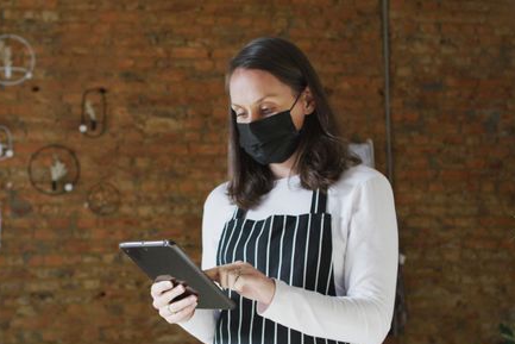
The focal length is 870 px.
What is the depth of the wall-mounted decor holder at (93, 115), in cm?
633.6
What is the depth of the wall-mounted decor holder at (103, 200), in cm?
630.9
